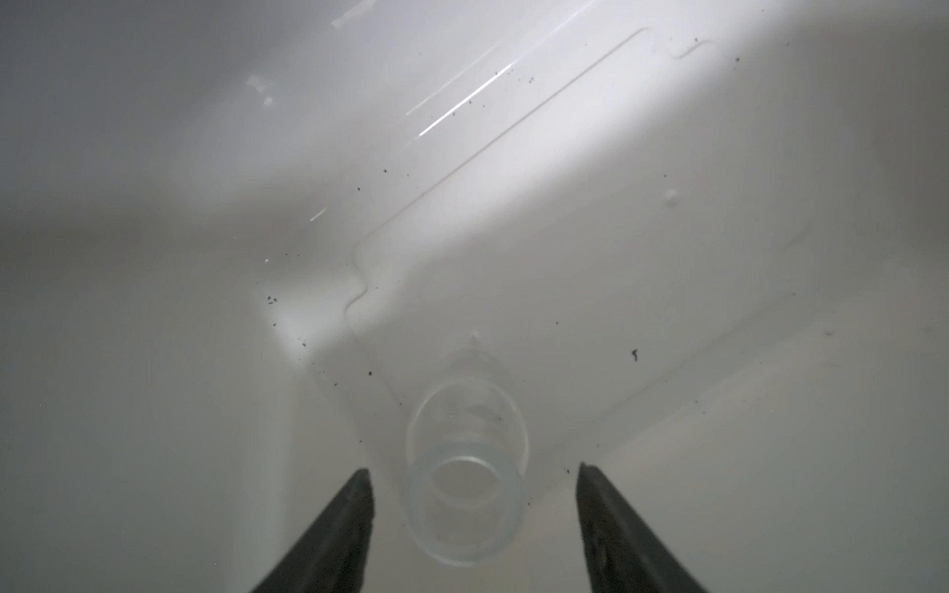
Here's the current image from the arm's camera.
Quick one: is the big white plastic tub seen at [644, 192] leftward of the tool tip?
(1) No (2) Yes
(1) No
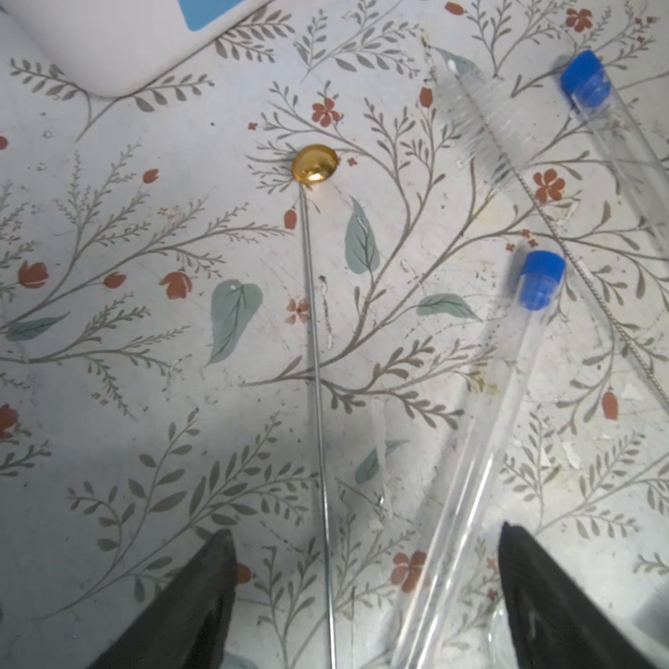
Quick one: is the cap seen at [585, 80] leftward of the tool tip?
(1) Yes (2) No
(2) No
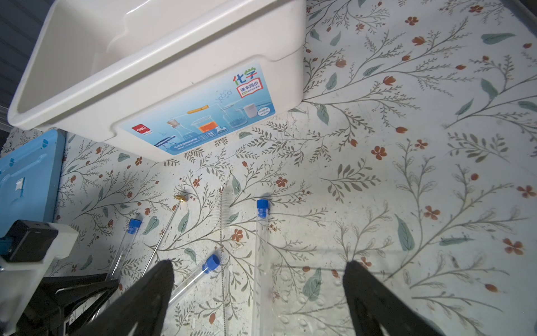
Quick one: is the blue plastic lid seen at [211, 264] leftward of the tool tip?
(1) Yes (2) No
(1) Yes
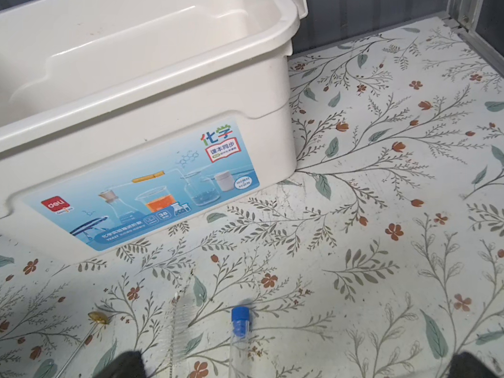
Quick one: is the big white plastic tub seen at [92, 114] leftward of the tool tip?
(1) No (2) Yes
(2) Yes
